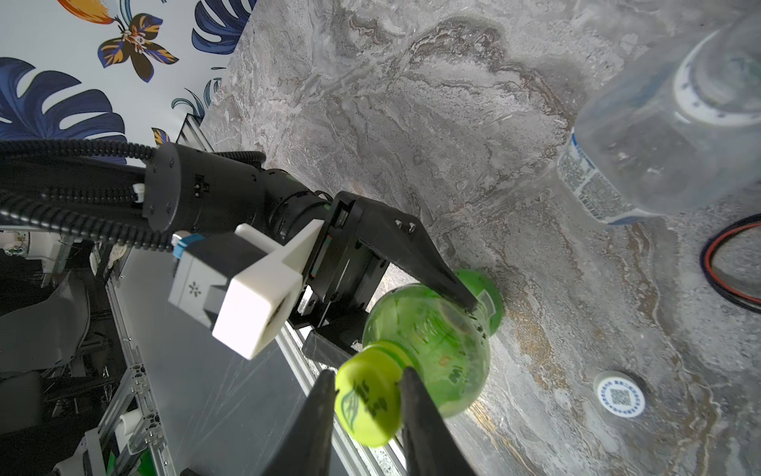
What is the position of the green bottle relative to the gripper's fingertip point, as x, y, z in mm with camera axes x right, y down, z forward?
(25, -5, 35)
